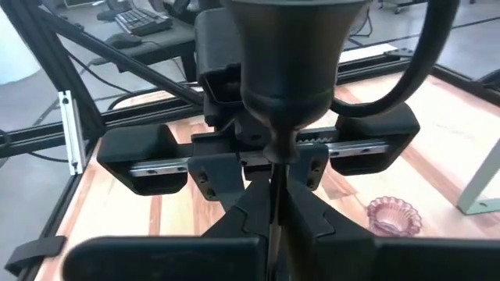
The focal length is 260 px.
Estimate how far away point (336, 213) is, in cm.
6.9
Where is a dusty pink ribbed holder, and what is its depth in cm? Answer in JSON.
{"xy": [394, 218], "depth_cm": 19.9}
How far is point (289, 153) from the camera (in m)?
0.09
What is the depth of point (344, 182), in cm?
34.9
